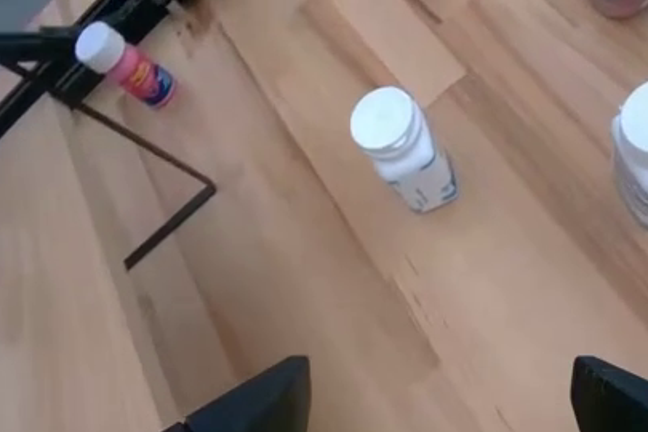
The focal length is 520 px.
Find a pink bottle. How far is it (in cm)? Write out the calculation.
Location: (104, 52)
Edge pixels: (115, 81), (137, 48)
Span in pixels = sqrt((137 - 115)^2 + (81 - 48)^2) = 40 px
Physical span: about 3.6 cm
Depth = focal length * physical span / span in pixels = 520 * 3.6 / 40 = 46.8 cm
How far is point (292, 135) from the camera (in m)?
0.427
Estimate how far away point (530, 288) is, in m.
0.321
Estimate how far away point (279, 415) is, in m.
0.084
